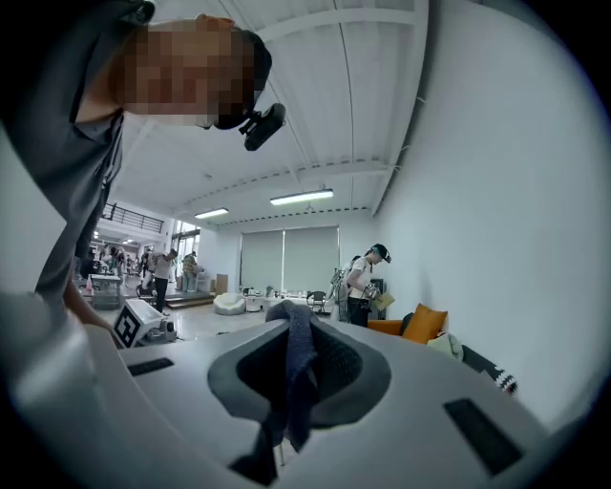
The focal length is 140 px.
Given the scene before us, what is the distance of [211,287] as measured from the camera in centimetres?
411.0

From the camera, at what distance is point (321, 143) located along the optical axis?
1700 millimetres

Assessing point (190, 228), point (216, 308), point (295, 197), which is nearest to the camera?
point (295, 197)

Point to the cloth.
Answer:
(294, 372)

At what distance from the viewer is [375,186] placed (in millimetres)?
2649

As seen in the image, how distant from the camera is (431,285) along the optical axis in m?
1.18

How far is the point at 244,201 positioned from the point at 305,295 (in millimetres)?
2832

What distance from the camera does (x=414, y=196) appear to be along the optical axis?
4.875 ft

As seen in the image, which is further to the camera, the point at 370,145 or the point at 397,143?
the point at 370,145

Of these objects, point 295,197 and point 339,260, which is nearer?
point 295,197

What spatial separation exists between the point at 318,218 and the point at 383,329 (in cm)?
308.9

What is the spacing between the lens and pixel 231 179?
2.39 metres

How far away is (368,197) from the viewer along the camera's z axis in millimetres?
3087

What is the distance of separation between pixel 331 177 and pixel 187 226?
15.461ft

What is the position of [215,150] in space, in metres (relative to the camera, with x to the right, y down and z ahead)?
(-1.328, -1.428, 1.687)

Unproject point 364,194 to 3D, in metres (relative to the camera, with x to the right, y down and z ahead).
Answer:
(1.291, -1.182, 2.978)

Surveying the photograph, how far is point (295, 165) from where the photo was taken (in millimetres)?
2115

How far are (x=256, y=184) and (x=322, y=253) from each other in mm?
2330
